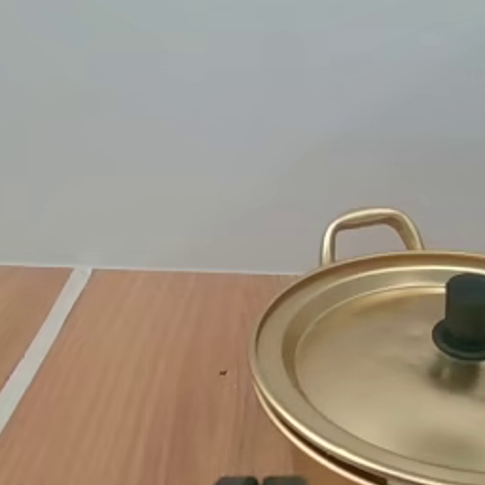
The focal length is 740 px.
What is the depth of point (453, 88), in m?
0.43
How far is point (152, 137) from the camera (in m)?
0.44
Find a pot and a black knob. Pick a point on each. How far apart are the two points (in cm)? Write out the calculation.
Pot: pixel (482, 412), depth ≈ 25.4 cm
Black knob: pixel (468, 336), depth ≈ 27.5 cm
Gap across the image ≈ 2.6 cm
Depth gap = 27.5 − 25.4 = 2.1 cm
Total distance = √(gap across the image² + depth gap²) = √(2.6² + 2.1²) = 3.3 cm
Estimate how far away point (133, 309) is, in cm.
44.7
